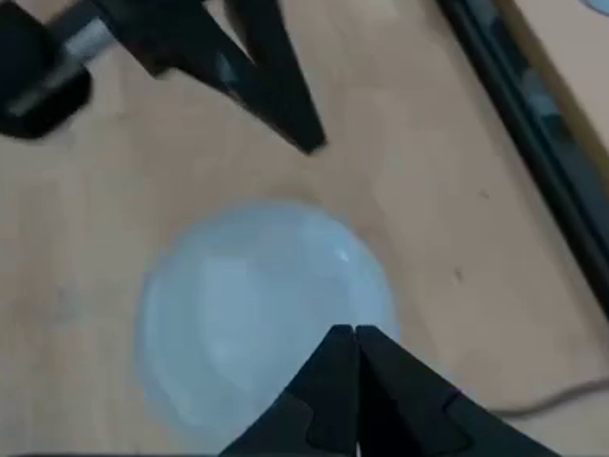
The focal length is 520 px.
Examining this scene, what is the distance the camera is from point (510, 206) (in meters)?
0.40

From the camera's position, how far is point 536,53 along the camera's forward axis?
1.556ft

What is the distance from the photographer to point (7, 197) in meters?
0.38

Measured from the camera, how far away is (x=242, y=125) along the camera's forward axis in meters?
0.42

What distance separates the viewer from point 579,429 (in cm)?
32.3

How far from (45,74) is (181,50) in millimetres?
47

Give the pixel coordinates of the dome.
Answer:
(258, 310)

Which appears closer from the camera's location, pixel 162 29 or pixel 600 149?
pixel 162 29

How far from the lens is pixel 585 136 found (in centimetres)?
43.3

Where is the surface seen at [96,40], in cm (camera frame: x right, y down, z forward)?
(-7.5, -6.8, 19.1)

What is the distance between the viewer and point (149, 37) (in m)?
0.19

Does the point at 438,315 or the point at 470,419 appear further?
the point at 438,315

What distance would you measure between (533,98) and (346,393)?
419 mm

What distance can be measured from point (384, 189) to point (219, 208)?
124 millimetres

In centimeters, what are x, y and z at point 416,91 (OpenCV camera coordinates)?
(9.4, -11.4, 44.4)

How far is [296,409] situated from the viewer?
0.225ft

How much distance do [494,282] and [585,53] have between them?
0.815 feet

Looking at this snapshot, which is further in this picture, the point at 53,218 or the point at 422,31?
the point at 422,31
